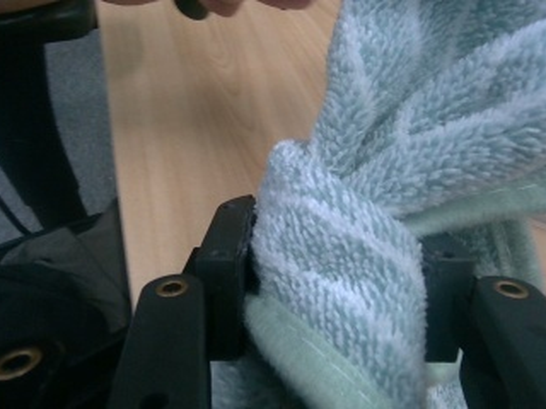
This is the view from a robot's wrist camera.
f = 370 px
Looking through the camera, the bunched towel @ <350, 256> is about 7cm away.
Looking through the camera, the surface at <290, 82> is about 30cm away.
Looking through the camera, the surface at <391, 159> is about 7cm away.
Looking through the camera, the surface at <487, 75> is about 7cm away.
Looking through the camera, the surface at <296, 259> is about 7cm away.
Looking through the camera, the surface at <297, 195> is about 8cm away.
